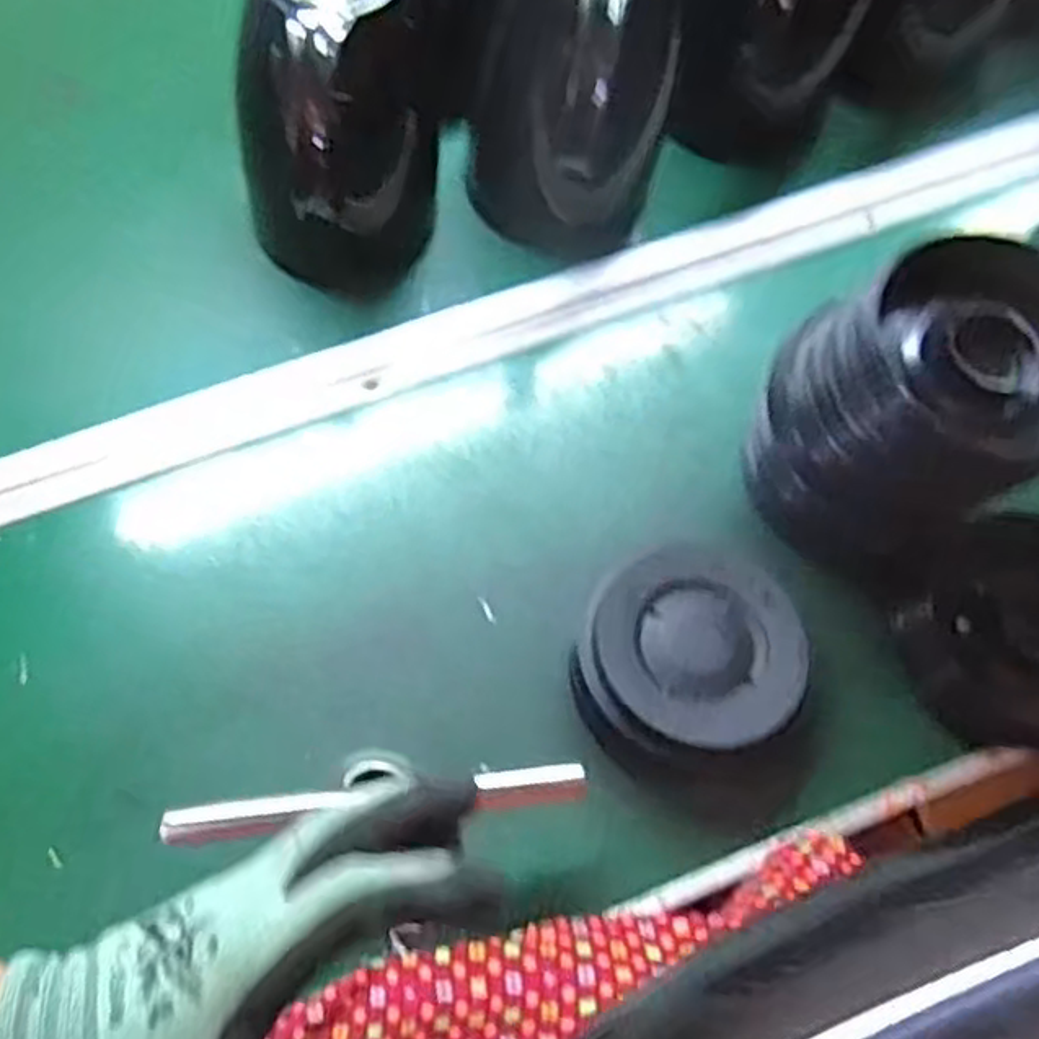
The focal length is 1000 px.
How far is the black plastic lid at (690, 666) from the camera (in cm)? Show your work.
Opposite edges: (569, 657), (812, 656)
Real span ≈ 13.1 cm
Apparent span = √((812 − 569)² + (657 − 656)²) = 243 px
Depth = focal length × real span / apparent span = 1000 × 13.1 / 243 = 53.9 cm
